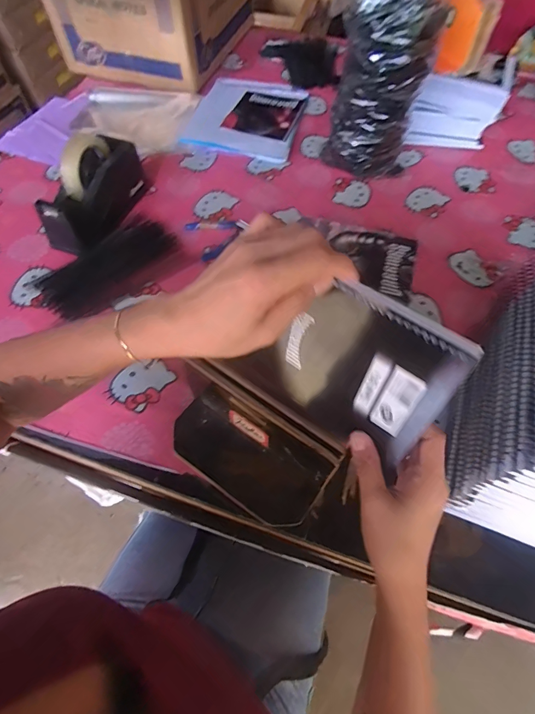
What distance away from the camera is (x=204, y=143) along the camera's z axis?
0.834 metres

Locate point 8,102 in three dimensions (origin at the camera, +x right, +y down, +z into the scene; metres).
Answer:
(-1.298, -1.273, 1.964)

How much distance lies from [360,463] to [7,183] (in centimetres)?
85.1

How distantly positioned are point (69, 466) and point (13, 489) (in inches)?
42.72

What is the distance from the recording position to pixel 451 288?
0.654 meters

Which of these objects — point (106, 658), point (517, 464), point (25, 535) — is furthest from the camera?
point (25, 535)

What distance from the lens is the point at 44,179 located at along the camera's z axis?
30.92 inches

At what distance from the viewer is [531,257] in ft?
2.238

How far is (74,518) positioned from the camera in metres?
1.313

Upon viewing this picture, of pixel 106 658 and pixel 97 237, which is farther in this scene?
pixel 97 237

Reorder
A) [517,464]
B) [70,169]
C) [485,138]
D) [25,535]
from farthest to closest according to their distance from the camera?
[25,535] → [485,138] → [70,169] → [517,464]

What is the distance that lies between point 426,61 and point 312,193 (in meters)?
0.265

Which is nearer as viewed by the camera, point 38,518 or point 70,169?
point 70,169

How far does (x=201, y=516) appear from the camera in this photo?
49.1 centimetres

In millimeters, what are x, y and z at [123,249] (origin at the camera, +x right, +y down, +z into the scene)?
(-243, -180, 660)

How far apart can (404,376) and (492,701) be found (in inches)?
53.94

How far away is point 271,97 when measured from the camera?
936mm

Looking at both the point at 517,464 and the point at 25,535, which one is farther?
the point at 25,535

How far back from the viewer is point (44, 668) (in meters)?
0.224

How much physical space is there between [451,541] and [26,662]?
426 mm

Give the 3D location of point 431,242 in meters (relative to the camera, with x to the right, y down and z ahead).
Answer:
(0.295, -0.206, 0.705)

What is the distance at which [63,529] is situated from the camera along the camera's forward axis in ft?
4.275

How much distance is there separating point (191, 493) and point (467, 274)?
0.553 meters
